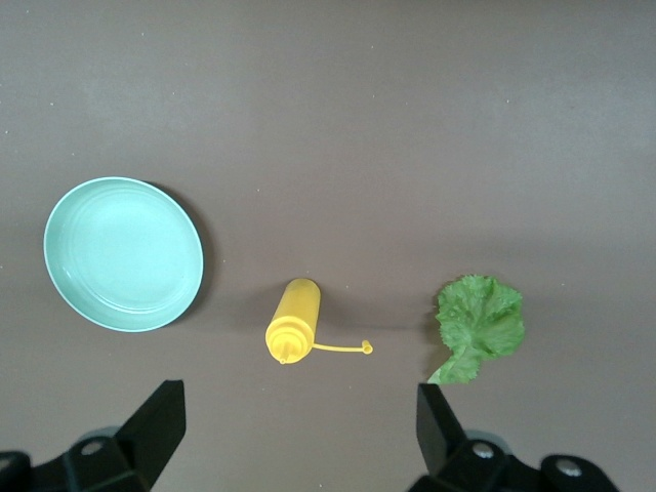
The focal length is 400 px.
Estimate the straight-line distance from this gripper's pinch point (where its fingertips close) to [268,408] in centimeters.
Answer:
43.7

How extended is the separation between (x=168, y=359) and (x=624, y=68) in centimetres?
67.7

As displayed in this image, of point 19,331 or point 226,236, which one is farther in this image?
point 19,331

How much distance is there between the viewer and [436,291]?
51.9 centimetres

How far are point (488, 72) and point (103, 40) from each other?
450 mm

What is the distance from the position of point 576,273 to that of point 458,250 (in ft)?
0.520

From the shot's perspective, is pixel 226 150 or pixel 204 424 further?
pixel 204 424

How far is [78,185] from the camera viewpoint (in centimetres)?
49.3

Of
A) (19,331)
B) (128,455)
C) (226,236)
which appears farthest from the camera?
(19,331)

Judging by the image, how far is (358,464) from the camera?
1.899 ft

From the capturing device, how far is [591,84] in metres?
0.460

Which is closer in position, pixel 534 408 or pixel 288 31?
pixel 288 31

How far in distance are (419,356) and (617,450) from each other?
0.328 meters

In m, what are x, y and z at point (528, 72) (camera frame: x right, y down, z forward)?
(0.230, -0.204, 0.458)

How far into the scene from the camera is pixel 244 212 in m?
0.498

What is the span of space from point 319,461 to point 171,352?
0.267 metres

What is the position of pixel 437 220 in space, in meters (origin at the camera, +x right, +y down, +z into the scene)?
(0.134, -0.034, 0.498)

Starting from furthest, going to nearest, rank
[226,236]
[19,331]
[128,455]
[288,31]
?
[19,331]
[226,236]
[288,31]
[128,455]

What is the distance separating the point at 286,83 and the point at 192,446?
1.700 feet

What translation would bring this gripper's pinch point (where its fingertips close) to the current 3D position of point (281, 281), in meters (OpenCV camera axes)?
(-0.053, -0.016, 0.353)

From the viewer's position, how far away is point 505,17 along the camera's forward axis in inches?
17.55

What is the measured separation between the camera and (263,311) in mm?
527

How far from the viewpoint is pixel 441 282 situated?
51.6 centimetres

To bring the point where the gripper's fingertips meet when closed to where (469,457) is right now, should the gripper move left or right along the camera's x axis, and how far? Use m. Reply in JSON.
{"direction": "right", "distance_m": 0.046}

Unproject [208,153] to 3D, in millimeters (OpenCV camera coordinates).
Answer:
(-149, -115, 482)

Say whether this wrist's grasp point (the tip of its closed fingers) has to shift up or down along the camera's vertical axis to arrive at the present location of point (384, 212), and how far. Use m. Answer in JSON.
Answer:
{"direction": "up", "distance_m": 0.103}

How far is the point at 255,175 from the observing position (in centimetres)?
48.7
